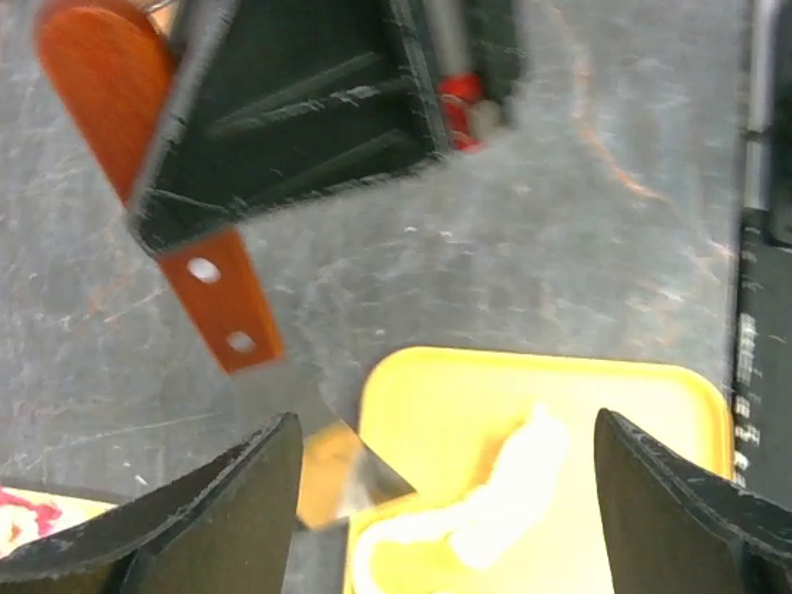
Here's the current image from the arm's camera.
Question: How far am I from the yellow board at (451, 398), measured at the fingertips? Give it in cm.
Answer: 23.6 centimetres

